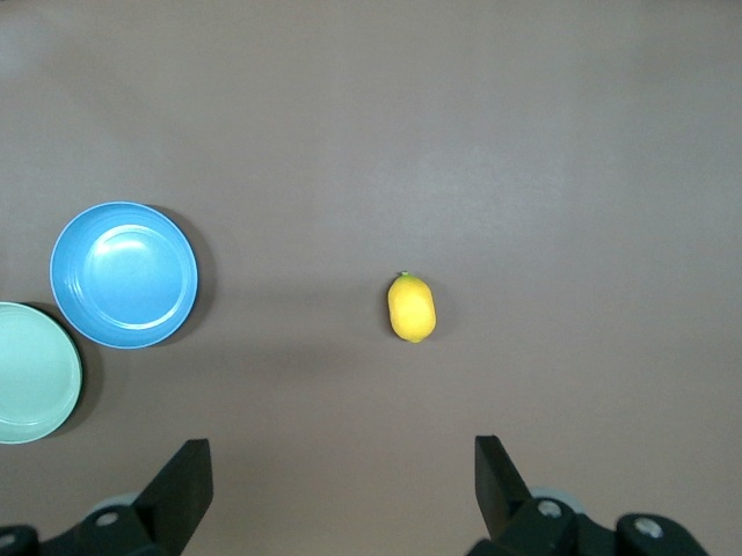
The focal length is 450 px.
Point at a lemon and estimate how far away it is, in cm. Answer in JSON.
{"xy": [410, 298], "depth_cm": 56.8}
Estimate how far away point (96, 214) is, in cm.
59.5
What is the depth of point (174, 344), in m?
0.630
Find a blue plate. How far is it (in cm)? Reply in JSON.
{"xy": [122, 269], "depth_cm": 61.3}
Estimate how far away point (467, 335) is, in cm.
62.5
